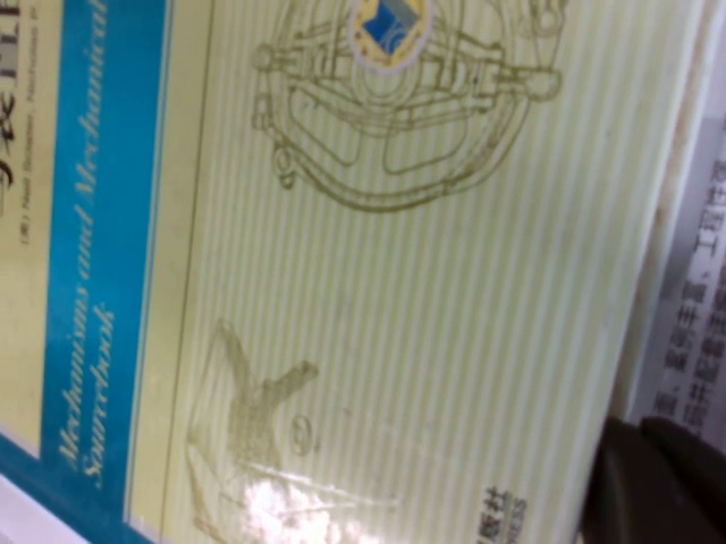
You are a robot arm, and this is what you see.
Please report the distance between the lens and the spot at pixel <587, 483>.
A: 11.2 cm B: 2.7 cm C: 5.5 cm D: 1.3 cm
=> A
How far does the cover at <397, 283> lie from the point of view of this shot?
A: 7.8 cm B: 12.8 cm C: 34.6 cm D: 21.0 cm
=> B
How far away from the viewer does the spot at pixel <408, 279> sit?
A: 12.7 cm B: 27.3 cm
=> A
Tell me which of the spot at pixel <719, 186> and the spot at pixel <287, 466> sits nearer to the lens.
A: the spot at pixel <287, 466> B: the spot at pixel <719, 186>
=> B
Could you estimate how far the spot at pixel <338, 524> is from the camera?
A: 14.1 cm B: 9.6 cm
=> A
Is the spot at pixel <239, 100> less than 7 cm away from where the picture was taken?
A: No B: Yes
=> A
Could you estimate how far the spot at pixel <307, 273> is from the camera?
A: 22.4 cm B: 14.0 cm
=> B
